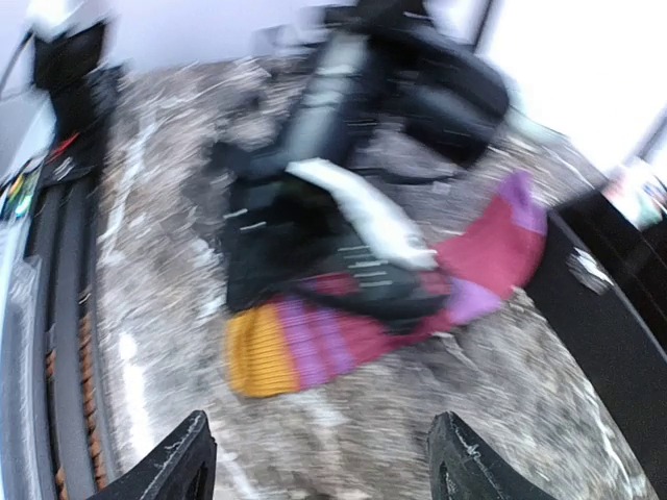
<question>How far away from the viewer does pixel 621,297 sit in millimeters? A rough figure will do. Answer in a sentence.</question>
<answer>It's about 195 millimeters away.</answer>
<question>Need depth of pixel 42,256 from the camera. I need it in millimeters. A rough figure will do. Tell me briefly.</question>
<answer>Looks like 232 millimeters.</answer>
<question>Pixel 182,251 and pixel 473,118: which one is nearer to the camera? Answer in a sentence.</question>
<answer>The nearer one is pixel 473,118.</answer>
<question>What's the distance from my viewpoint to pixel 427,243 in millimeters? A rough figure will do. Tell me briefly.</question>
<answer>About 305 millimeters from the camera.</answer>
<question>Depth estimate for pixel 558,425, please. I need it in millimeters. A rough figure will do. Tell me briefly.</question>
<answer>208 millimeters.</answer>
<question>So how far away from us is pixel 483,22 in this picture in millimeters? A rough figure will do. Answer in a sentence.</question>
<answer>The camera is 635 millimeters from pixel 483,22.</answer>
